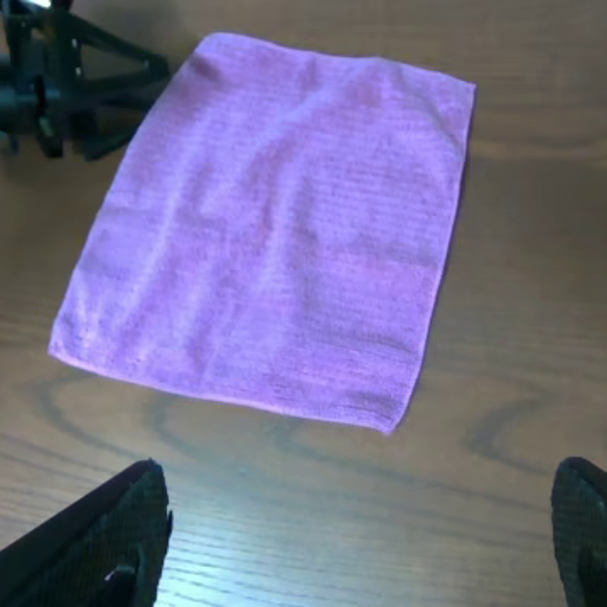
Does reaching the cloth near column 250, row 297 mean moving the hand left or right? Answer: left
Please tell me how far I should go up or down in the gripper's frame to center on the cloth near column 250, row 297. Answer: 9.9 cm down
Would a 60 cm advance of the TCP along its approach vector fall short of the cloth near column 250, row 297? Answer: no
